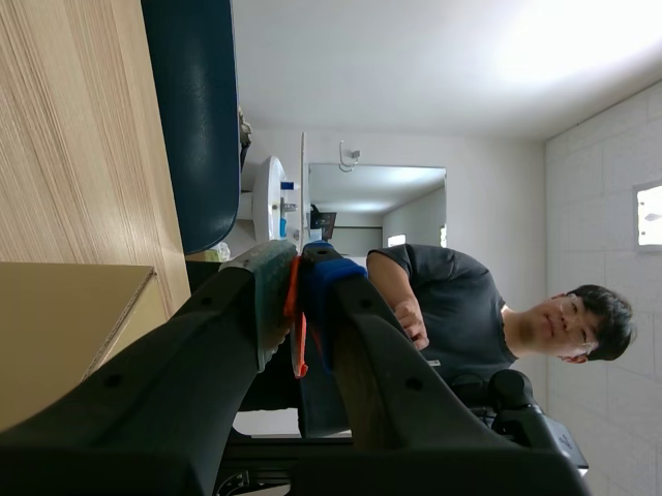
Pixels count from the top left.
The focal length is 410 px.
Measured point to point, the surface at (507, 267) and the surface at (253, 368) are 2.912 m apart.
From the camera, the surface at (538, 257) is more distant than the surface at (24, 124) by 2.523 m.
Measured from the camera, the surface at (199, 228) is 0.587 m away.
